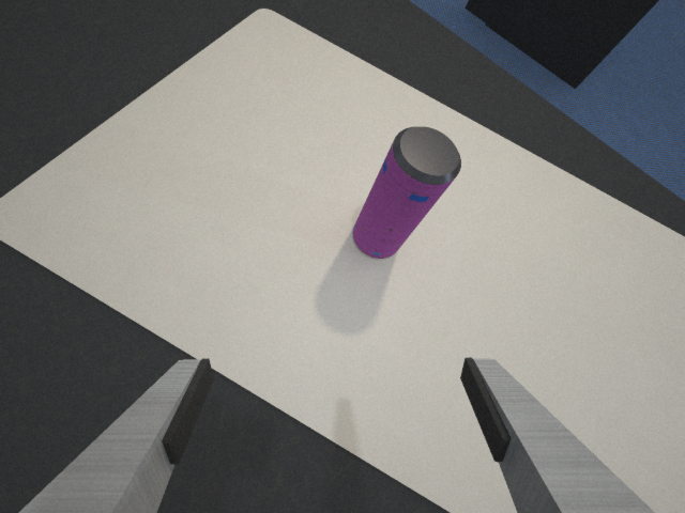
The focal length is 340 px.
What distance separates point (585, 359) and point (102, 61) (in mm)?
624

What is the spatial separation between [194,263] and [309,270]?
0.348ft

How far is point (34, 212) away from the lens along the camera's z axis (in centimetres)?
30.1

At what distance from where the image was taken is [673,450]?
32.8 cm

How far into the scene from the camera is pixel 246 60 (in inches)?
17.13

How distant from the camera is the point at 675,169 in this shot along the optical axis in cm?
173.4

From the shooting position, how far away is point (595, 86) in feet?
6.286

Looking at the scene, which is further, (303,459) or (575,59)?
(575,59)

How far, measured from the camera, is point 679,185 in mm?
1683

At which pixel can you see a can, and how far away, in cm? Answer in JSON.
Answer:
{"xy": [406, 189], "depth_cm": 24.7}

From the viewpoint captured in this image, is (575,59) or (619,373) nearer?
(619,373)

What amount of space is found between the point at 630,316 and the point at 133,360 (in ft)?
1.665

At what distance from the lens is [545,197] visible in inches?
17.29

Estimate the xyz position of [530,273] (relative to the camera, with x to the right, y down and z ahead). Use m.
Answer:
(0.212, 0.019, 0.383)

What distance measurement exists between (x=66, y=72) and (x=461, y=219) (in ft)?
1.548

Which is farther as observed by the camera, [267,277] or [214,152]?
[214,152]

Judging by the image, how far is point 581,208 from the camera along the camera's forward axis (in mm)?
444

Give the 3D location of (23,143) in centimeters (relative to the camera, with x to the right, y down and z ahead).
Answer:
(-31.0, -10.9, 32.9)
